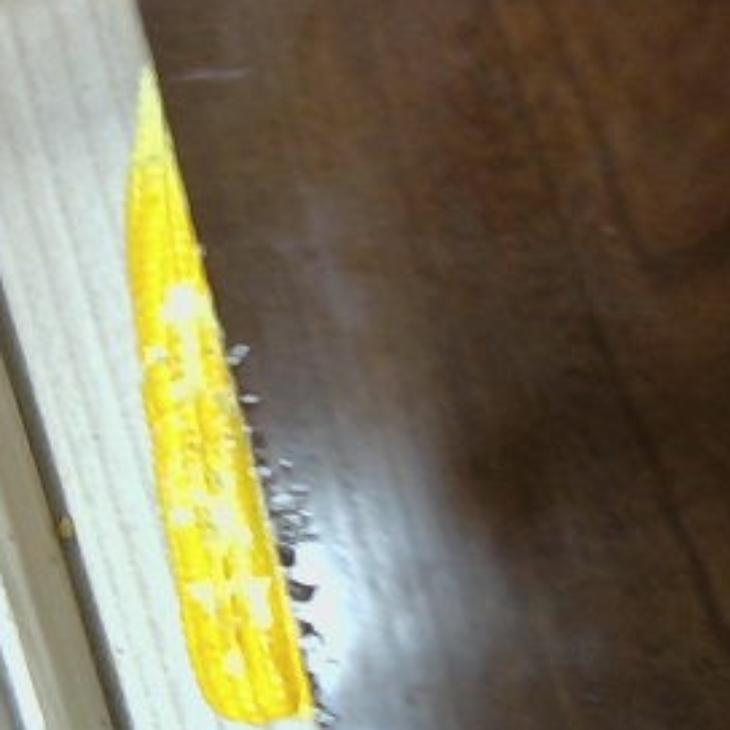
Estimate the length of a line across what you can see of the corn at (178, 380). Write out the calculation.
True size: about 14.5 cm
Edges: (128, 181), (264, 722)
Apparent size = sqrt((264 - 128)^2 + (722 - 181)^2) = 558 px
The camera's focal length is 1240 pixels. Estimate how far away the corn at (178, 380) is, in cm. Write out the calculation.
Depth = focal length * true size / apparent size = 1240 * 14.5 / 558 = 32.2 cm
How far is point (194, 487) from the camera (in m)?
0.317
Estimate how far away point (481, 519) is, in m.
0.279
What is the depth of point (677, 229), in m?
0.270
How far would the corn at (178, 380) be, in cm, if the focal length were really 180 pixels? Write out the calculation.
Depth = focal length * true size / apparent size = 180 * 14.5 / 558 = 4.7 cm
